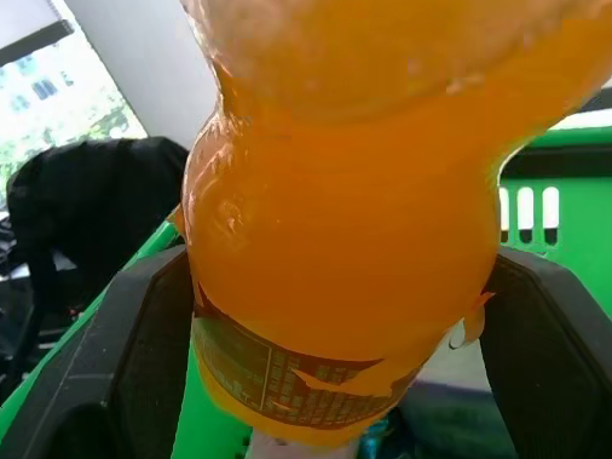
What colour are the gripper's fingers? Dark grey or black
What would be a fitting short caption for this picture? Gripper lifting an orange item over a crate
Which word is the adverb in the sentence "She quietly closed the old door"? Quietly
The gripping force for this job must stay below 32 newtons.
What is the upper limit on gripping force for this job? 32 newtons
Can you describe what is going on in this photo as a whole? A gripper with two dark fingers is holding a shiny orange object, seemingly a bottle with a printed label, close to the camera. Behind it is a green plastic crate with slots in its side and a few items inside. A black item and a bright window can be seen off to the left.
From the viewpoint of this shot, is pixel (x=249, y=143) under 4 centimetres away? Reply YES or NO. NO.
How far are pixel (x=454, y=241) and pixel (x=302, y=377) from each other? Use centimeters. 3.7 centimetres or so.
